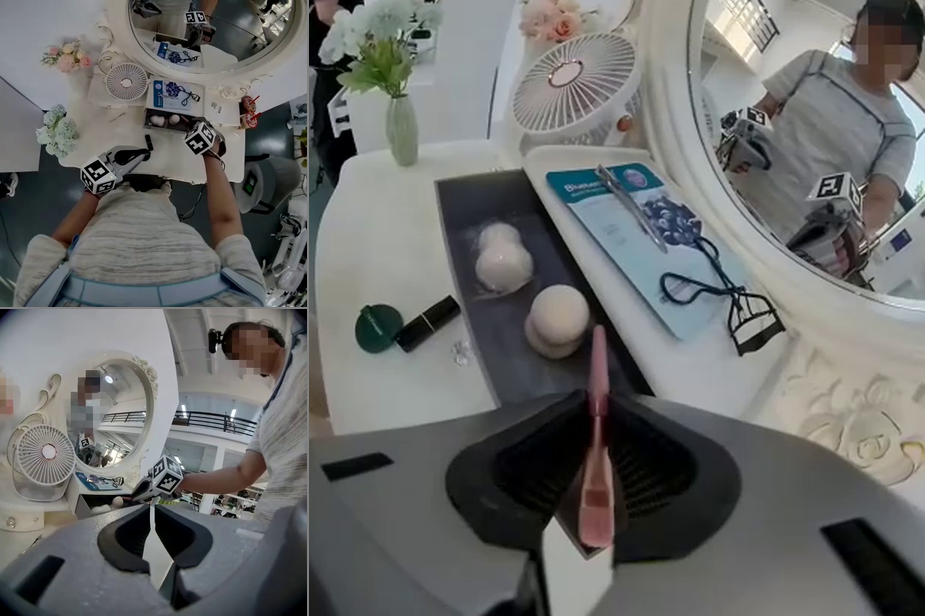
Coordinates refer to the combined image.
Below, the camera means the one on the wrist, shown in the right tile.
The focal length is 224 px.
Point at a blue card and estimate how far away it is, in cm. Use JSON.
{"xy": [625, 220], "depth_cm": 15.4}
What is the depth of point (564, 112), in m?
0.181
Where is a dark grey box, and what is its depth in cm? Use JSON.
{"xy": [462, 204], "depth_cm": 15.9}
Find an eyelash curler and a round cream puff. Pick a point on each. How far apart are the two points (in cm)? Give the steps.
Eyelash curler: at (730, 292), depth ≈ 14.1 cm
Round cream puff: at (559, 317), depth ≈ 12.1 cm
Difference in the image plane ≈ 11.3 cm
Depth difference = 14.1 − 12.1 = 2.0 cm
Straight-line distance = √(difference in the image plane² + depth difference²) = √(11.3² + 2.0²) = 11.5 cm
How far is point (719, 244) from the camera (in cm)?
17.9
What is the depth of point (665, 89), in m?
0.190
